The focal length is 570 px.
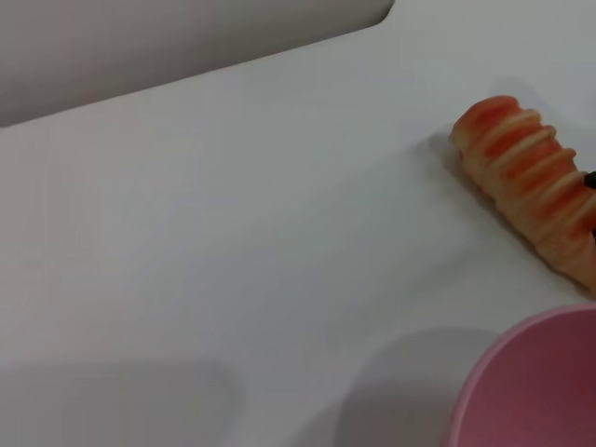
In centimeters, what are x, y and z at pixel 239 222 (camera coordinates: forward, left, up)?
(29.8, 2.7, 0.2)

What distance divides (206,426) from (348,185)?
160 millimetres

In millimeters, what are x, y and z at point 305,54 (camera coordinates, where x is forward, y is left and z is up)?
(401, -10, 121)

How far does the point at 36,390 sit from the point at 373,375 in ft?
0.467

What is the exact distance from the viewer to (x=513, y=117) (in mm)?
331

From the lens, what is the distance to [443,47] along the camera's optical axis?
0.442 metres

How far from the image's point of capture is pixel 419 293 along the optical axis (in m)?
0.294

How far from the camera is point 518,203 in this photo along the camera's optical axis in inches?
12.58

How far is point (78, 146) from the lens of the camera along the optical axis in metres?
0.307

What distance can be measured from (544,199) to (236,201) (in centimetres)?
16.5

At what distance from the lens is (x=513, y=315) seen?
0.298 m

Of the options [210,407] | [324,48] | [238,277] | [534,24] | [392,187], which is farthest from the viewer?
[534,24]

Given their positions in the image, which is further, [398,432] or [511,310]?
[511,310]

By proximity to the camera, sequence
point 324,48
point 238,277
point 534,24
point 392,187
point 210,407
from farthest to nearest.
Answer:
point 534,24 > point 324,48 > point 392,187 > point 238,277 > point 210,407

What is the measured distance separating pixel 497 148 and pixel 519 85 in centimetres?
13.2

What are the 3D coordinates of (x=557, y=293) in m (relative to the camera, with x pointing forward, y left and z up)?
(0.313, -0.145, -0.037)

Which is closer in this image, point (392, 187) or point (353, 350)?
point (353, 350)

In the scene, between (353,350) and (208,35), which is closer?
(353,350)

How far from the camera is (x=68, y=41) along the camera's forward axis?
32.0cm

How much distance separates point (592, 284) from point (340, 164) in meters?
0.154

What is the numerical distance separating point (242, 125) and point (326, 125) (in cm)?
5.4

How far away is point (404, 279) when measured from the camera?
29.7 centimetres

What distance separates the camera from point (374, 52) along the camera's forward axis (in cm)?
41.8
